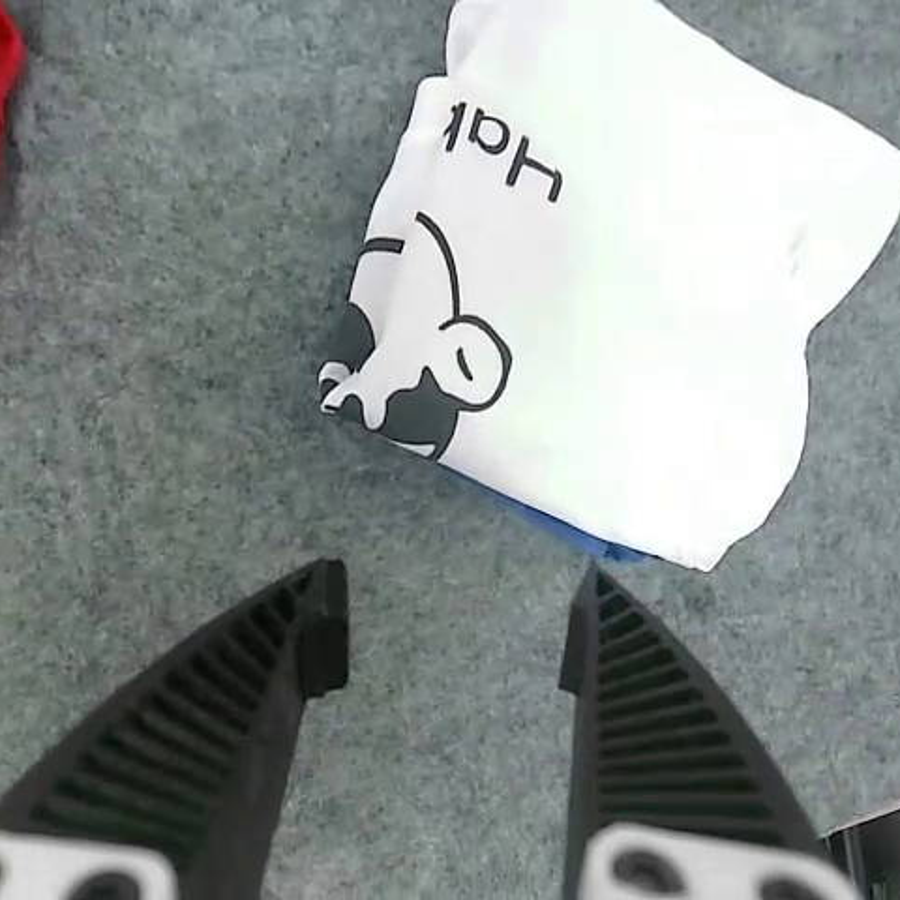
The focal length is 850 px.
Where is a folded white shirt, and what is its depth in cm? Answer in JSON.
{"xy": [632, 284], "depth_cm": 25.4}
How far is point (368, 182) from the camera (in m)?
0.282
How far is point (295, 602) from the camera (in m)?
0.119
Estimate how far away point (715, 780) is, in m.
0.086
